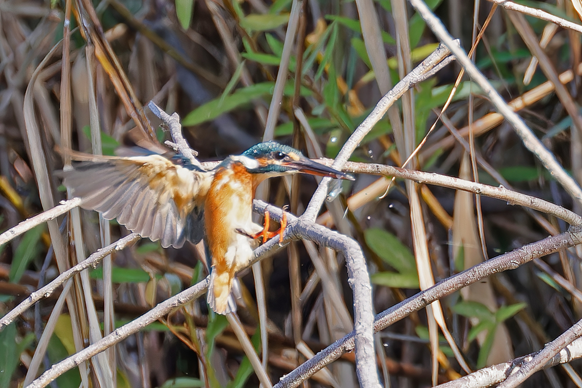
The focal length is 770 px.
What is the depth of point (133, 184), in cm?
40.8
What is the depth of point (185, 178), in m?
0.420
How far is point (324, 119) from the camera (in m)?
0.528
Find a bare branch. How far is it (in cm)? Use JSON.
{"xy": [373, 120], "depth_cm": 39.6}
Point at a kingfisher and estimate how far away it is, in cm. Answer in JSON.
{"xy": [191, 201], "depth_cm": 43.9}
